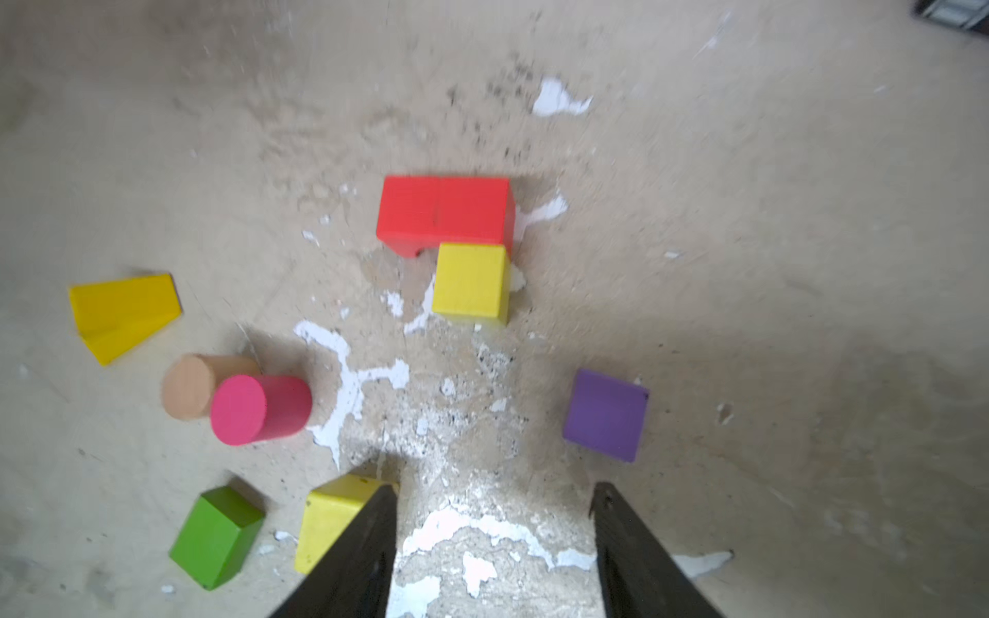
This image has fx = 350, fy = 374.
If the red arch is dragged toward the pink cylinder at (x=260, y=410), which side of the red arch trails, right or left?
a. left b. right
b
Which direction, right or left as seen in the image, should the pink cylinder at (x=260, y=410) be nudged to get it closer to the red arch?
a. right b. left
a
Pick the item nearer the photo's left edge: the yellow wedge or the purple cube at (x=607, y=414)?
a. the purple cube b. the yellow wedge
b
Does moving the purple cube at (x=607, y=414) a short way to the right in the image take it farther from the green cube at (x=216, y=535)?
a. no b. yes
b
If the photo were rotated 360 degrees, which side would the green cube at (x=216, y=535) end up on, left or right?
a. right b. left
b
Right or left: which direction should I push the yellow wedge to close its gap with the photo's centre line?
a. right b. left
a
